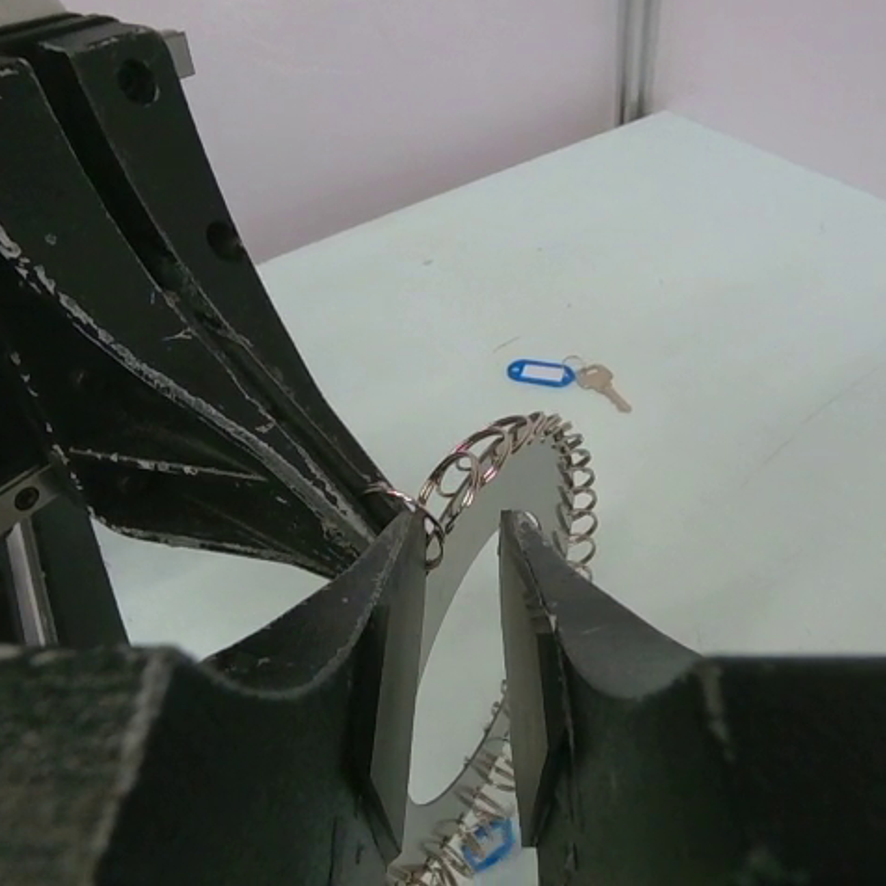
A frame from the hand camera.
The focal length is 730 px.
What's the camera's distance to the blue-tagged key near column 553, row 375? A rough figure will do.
Around 0.52 metres
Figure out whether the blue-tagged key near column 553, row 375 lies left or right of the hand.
Right
